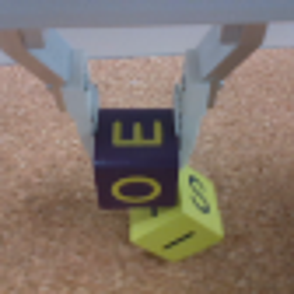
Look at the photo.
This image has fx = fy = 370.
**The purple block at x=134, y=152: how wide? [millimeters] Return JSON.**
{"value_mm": 36}

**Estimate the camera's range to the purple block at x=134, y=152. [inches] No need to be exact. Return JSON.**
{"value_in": 6}

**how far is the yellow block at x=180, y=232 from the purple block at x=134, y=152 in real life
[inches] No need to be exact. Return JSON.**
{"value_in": 2}

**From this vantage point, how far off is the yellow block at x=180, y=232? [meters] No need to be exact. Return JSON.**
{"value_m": 0.18}

